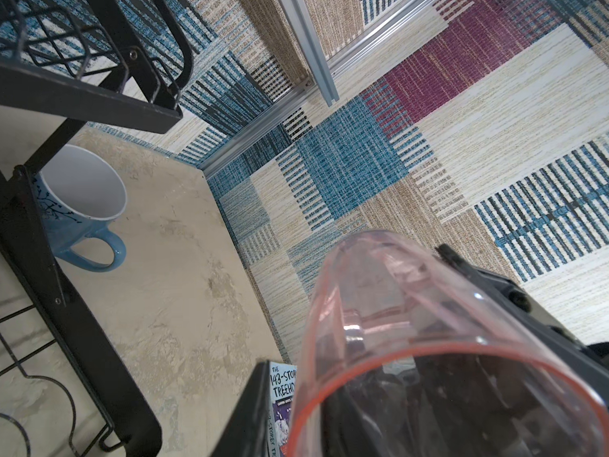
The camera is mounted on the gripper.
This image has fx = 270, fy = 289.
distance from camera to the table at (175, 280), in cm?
Depth: 44.8 centimeters.
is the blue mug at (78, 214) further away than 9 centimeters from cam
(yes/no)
yes
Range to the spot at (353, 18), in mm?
That's 564 millimeters.
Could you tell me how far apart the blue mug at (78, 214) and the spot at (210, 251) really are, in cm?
I'd say 34.8 centimeters.
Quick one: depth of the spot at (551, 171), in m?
Maybe 0.514 meters.
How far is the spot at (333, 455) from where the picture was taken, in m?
About 0.066 meters.
